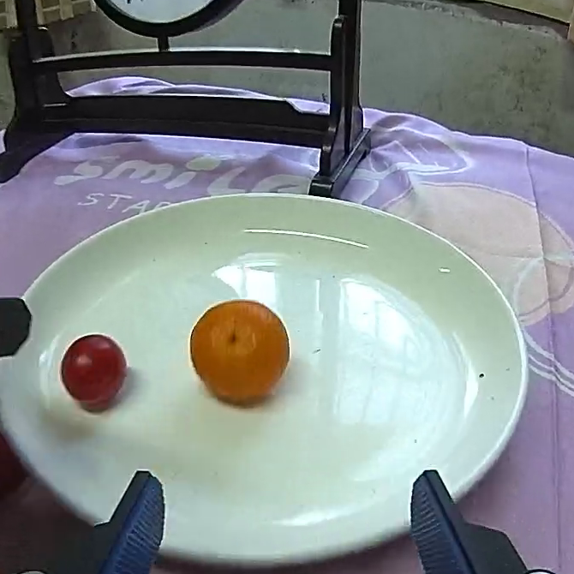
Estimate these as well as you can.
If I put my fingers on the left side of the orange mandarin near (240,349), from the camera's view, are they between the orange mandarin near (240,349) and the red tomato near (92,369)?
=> yes
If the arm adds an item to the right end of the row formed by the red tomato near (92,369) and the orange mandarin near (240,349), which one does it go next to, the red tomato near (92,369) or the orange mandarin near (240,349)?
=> the orange mandarin
